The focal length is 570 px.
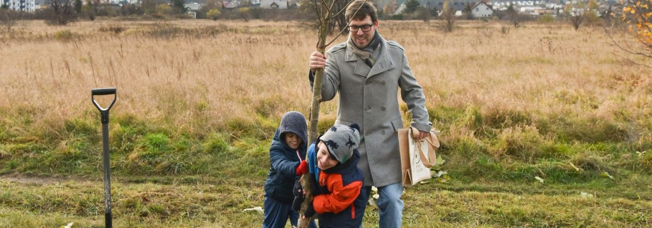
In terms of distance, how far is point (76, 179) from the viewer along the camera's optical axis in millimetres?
6203

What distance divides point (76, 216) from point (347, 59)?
3095mm

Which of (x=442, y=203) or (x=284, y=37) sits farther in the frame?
(x=284, y=37)

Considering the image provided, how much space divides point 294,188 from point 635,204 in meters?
3.77

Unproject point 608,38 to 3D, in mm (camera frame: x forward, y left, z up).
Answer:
(20766, -10309, 2763)

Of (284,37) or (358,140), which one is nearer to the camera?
(358,140)

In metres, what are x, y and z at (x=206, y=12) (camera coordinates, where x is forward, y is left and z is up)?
(60.28, 12.68, 10.78)

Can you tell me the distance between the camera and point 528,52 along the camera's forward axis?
14820 mm

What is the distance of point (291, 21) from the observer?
36.9 metres

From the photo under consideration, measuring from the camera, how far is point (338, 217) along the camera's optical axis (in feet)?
10.4

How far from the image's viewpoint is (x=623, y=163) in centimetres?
641

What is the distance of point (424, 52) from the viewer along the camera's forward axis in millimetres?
14500

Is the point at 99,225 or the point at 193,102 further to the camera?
the point at 193,102

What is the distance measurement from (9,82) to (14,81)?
13 centimetres

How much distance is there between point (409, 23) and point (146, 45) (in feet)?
81.2

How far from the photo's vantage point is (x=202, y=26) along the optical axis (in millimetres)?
30375

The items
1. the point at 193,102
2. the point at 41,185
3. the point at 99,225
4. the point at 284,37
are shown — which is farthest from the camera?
the point at 284,37

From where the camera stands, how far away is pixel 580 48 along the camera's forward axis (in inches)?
651

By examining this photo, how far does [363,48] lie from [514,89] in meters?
6.57

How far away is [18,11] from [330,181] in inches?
2388

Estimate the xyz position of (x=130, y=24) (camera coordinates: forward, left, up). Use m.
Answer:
(34.53, 11.87, 5.45)

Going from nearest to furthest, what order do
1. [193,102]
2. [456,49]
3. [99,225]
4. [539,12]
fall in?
1. [99,225]
2. [193,102]
3. [456,49]
4. [539,12]

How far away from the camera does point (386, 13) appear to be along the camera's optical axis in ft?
170
